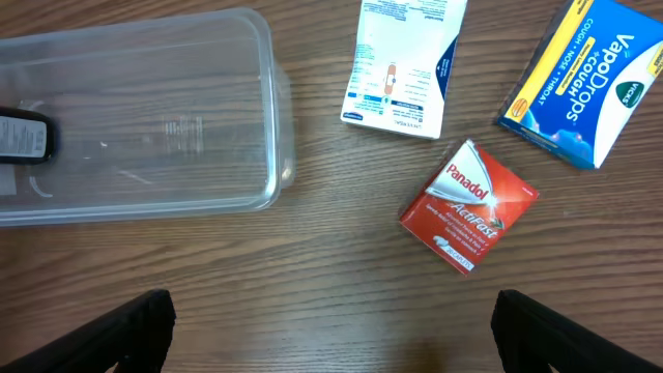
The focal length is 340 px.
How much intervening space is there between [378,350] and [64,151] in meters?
0.38

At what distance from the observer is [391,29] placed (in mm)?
261

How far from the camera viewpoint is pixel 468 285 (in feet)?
0.98

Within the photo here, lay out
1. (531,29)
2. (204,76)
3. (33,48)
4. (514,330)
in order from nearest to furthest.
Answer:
(514,330)
(33,48)
(531,29)
(204,76)

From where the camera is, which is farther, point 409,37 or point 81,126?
point 81,126

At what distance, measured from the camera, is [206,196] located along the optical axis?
1.080ft

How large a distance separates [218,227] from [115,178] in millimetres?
121

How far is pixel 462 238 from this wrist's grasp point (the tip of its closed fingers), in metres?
0.20

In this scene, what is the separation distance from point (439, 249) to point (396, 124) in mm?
105

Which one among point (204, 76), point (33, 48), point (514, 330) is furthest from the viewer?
point (204, 76)

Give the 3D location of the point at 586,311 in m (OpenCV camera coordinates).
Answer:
(0.221, 0.108, 0.285)

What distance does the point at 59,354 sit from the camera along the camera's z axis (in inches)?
2.37

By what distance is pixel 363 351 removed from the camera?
0.31 metres

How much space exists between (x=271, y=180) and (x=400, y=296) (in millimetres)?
173

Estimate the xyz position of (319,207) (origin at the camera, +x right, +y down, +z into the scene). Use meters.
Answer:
(-0.008, 0.021, 0.314)

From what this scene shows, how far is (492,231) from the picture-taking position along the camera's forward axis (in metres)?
0.27

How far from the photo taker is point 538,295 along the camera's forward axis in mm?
290

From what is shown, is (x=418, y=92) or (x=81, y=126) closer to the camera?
(x=418, y=92)

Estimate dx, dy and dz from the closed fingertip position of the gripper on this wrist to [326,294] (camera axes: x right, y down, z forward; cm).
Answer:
(-0.1, 6.8, 22.2)

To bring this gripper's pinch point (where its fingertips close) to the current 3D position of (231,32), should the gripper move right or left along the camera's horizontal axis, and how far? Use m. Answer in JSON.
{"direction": "left", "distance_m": 0.068}

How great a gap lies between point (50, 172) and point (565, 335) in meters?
0.45

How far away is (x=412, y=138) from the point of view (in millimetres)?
299

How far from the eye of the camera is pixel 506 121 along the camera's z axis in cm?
26.7

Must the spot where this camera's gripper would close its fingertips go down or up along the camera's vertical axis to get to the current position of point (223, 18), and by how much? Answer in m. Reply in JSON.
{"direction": "up", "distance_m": 0.143}

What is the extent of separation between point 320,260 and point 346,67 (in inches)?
7.06

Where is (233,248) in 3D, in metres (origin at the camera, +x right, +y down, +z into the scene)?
(-0.093, 0.061, 0.328)
